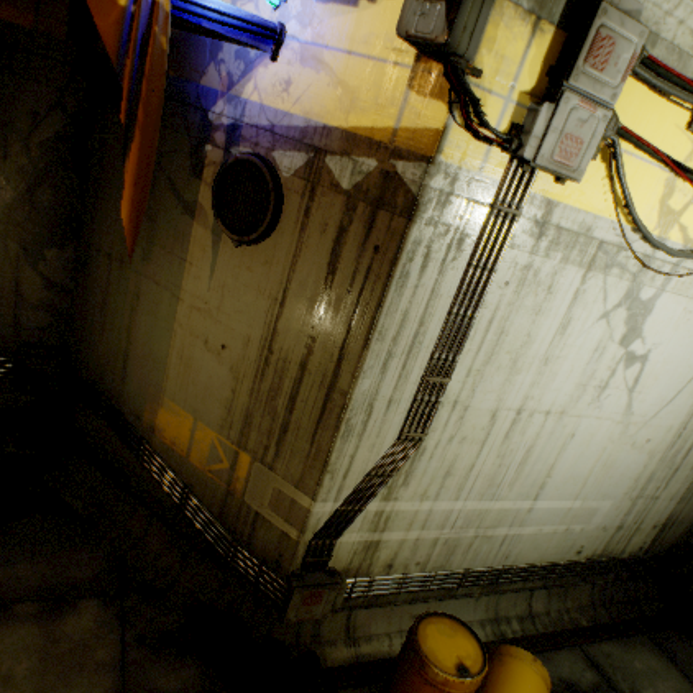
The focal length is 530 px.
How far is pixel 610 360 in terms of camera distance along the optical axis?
585 cm

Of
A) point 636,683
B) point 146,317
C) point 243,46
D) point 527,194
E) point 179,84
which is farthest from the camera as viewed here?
point 636,683

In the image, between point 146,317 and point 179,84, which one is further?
point 146,317

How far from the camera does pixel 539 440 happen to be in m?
6.02

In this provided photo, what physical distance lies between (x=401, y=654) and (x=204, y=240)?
4686 mm

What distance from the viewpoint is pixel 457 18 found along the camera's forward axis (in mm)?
3496

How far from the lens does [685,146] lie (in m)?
4.91

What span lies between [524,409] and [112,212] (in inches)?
203

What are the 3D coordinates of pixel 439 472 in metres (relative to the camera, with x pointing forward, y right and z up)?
(5.64, 1.00, -1.37)

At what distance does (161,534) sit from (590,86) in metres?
6.47

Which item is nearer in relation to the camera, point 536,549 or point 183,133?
point 183,133

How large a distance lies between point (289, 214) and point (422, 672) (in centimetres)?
449

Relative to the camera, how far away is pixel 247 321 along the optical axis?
208 inches

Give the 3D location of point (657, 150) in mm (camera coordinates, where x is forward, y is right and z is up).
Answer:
(4612, 2654, 1666)

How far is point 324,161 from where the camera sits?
456 centimetres

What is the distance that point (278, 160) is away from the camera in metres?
4.80

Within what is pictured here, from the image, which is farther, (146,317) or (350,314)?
(146,317)

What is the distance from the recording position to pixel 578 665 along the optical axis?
6968 millimetres

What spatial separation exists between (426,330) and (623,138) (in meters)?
2.25

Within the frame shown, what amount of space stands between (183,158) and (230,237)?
1.06 metres

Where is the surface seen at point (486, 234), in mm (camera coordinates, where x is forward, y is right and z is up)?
(4485, 1177, 937)

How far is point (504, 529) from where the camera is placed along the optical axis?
21.5 ft

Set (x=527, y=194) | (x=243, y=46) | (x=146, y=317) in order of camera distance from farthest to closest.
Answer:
(x=146, y=317), (x=243, y=46), (x=527, y=194)
